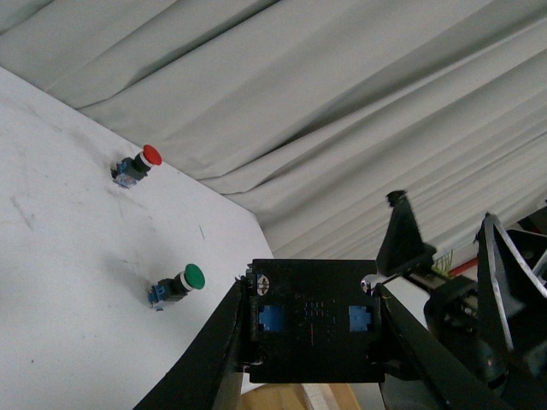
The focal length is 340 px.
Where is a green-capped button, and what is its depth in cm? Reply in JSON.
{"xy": [194, 277], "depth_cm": 46.5}
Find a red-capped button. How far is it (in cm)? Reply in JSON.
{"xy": [152, 155], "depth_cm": 53.7}
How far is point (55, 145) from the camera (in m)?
0.46
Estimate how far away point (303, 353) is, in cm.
8.0
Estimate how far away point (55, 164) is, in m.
0.44
